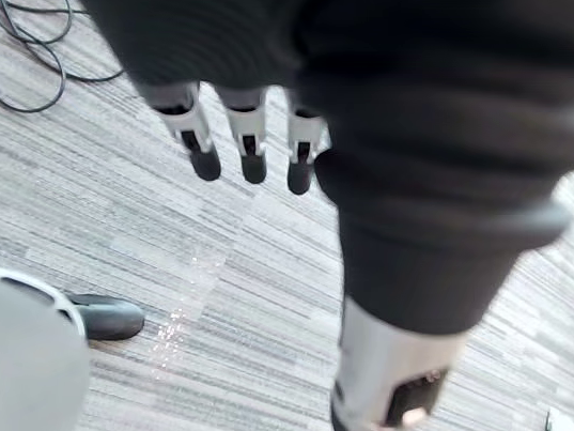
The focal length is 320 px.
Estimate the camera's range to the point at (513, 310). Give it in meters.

0.840 meters

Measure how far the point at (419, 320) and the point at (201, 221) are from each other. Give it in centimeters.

51.8 centimeters

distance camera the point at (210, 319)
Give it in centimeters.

53.7 centimeters

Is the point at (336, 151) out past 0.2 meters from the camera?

no

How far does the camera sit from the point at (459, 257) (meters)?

0.061 meters

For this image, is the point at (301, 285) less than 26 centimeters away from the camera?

no

